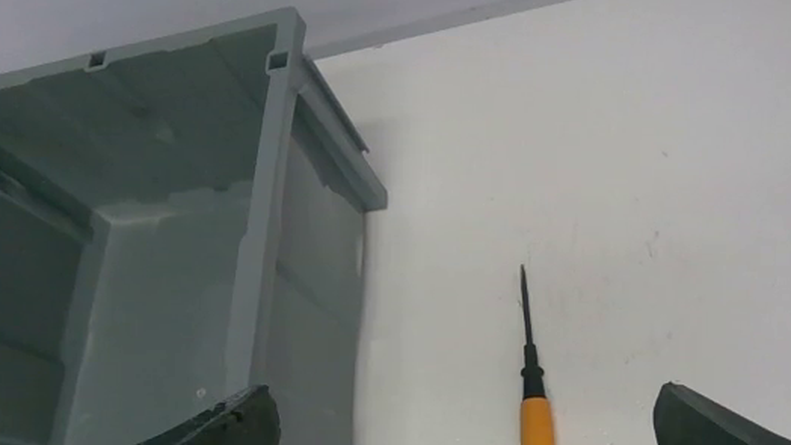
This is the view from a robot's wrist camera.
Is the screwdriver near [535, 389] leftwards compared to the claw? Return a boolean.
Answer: false
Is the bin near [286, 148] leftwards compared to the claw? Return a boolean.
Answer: true
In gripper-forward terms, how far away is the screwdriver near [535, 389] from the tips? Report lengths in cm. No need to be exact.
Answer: Still 16 centimetres.
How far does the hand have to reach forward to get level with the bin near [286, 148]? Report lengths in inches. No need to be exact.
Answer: Still 9 inches.
